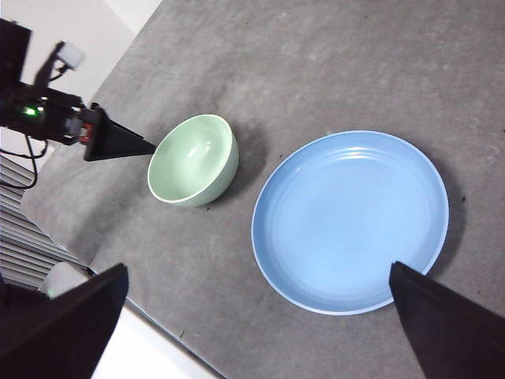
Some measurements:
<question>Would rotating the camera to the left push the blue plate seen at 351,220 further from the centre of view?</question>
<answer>yes</answer>
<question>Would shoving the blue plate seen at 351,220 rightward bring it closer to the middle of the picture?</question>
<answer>no</answer>
